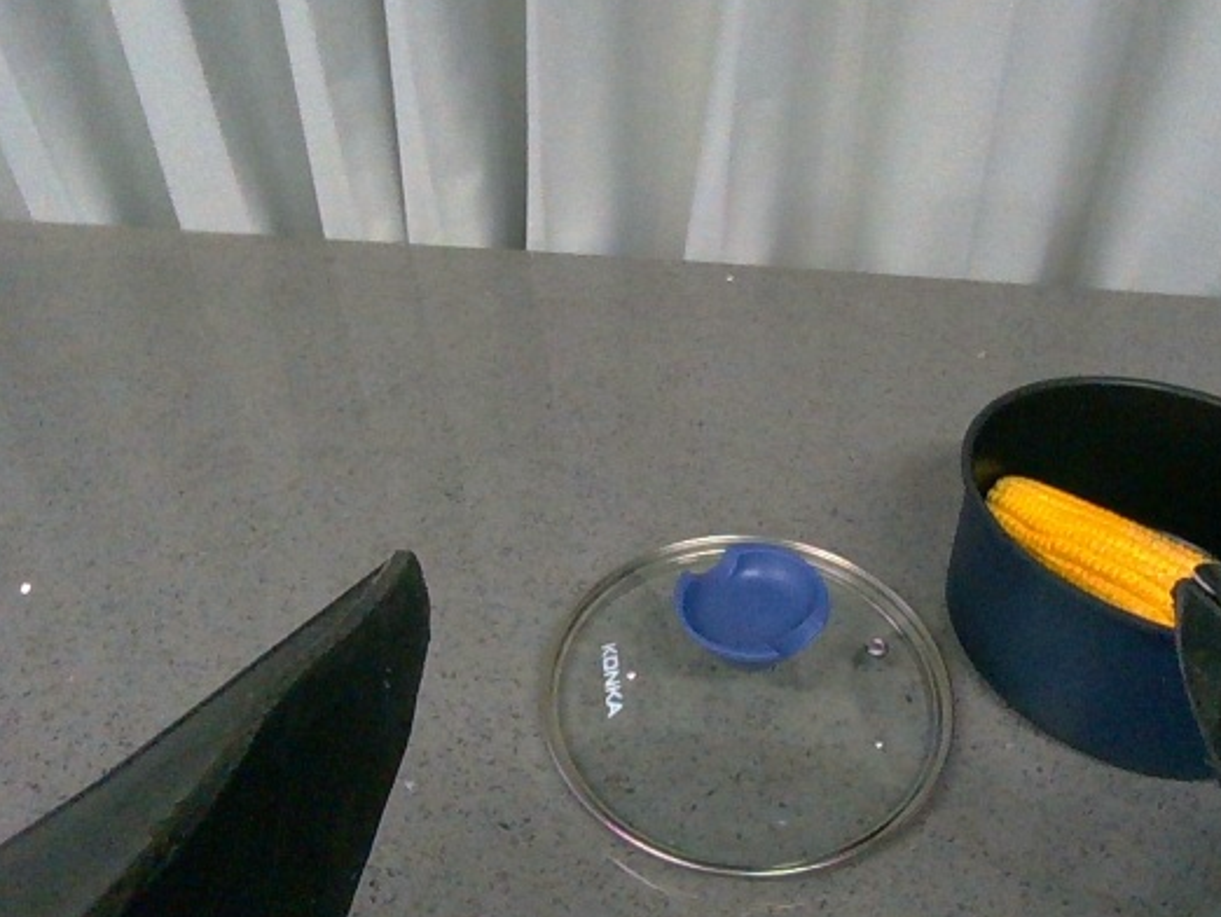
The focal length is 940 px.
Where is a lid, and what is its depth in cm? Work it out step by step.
Position in the image: (747, 702)
Edges: (550, 675), (951, 742)
Size in pixels = √((951 - 550)² + (742 - 675)²) = 407 px
Actual size ≈ 16.5 cm
Depth = focal length · actual size / size in pixels = 940 · 16.5 / 407 = 38.1 cm
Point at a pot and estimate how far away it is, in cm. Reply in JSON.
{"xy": [1084, 628], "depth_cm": 33.1}
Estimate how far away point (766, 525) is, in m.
0.479
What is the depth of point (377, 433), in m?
0.545
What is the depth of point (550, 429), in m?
0.552
